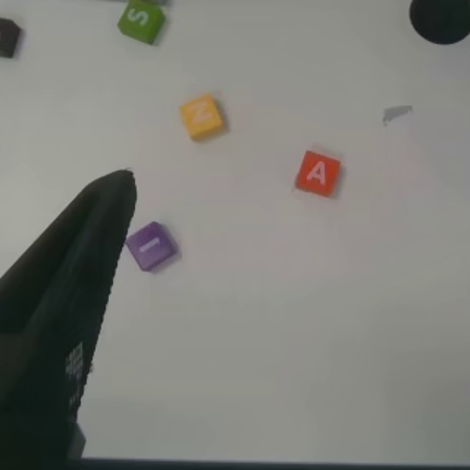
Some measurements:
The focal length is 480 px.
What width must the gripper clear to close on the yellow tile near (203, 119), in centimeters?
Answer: about 3 centimeters
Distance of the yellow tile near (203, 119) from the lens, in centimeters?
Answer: about 39 centimeters
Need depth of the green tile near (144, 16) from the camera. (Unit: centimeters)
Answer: about 41 centimeters
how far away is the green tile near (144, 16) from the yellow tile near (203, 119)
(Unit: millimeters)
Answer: about 106 millimeters
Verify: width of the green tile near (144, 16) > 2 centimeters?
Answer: yep
